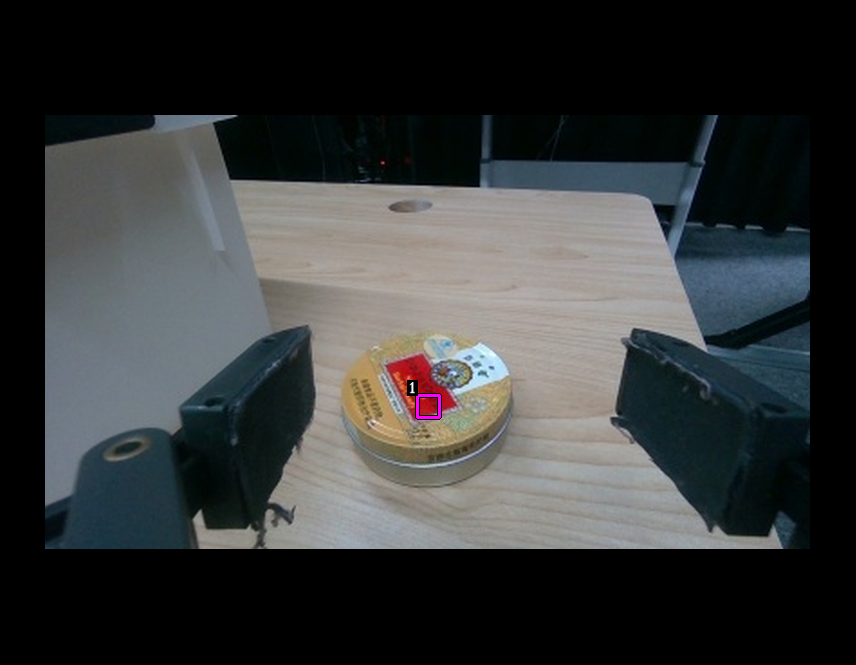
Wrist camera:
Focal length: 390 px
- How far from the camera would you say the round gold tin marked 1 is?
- 0.153 m
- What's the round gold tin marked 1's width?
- 0.066 m
